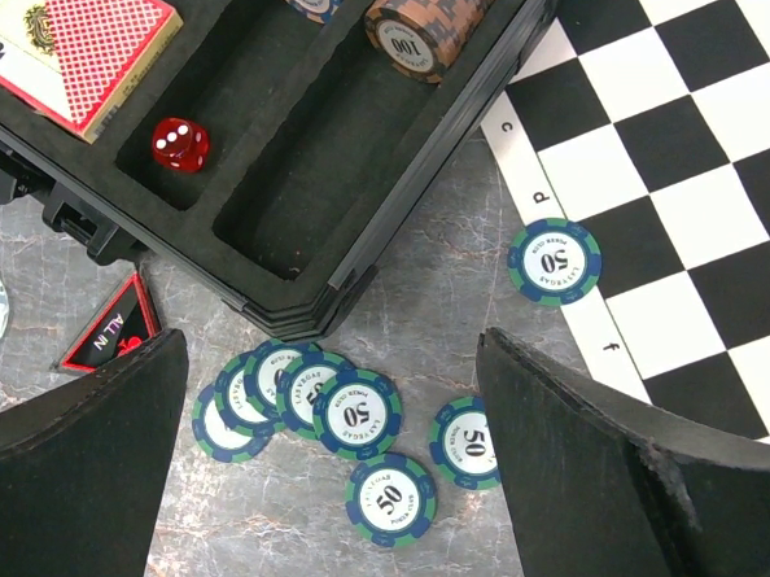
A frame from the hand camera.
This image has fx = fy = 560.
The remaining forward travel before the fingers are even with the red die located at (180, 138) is 106 millimetres.
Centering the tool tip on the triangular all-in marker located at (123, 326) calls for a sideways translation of 104 millimetres to the left.
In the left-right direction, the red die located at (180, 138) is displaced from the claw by 62 millimetres to the left.
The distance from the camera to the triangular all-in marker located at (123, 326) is 277 millimetres.
